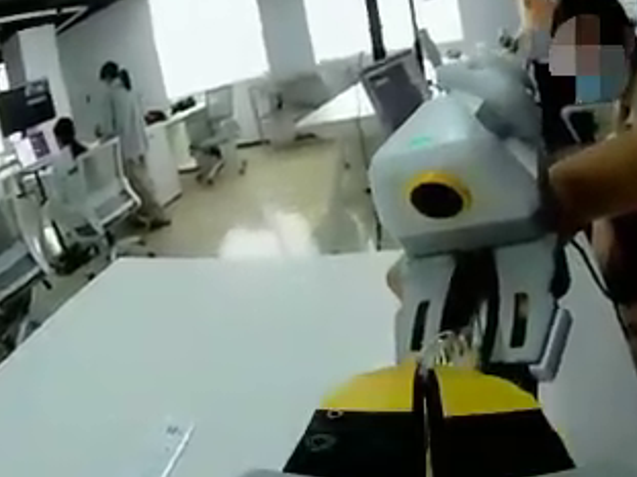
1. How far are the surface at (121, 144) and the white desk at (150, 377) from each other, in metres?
3.05
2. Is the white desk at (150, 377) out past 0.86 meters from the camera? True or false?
False.
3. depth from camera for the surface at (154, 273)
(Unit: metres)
1.04
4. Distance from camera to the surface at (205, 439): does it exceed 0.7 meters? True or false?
False.
